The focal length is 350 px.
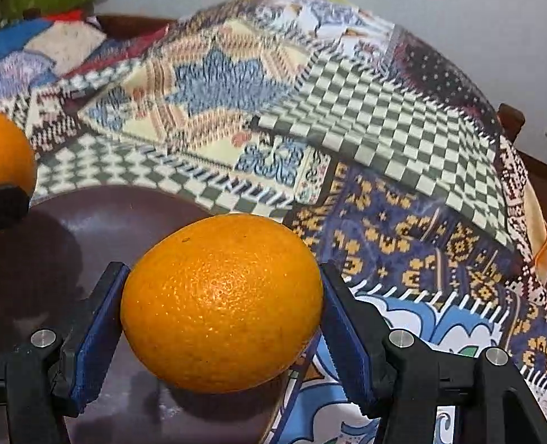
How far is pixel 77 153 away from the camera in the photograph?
0.268 meters

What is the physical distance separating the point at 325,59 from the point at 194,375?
402 mm

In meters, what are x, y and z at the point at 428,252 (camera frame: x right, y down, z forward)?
(0.109, 0.023, 0.226)

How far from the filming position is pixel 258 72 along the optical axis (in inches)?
15.04

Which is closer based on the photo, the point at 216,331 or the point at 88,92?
the point at 216,331

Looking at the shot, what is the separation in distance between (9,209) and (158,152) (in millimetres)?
192

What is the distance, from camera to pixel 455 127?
357 millimetres

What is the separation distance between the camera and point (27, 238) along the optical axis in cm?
17.5

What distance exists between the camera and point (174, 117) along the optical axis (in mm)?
305

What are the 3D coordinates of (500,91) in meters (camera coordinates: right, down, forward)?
(0.968, -0.494, 1.147)

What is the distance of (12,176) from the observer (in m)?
0.110

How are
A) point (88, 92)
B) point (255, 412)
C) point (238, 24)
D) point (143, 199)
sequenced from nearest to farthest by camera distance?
point (255, 412) → point (143, 199) → point (88, 92) → point (238, 24)

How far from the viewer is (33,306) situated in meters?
0.158

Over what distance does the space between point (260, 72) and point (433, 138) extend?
0.695ft

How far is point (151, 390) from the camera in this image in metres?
0.149

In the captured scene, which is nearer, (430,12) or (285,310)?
(285,310)

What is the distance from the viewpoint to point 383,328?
0.085 meters

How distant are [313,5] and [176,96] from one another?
26.5 centimetres

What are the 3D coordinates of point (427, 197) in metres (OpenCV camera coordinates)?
(0.129, -0.017, 0.269)

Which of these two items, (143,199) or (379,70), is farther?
(379,70)

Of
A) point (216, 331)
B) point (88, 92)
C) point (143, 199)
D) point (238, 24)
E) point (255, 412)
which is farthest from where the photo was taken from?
point (238, 24)

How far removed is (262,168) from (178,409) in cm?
19.1
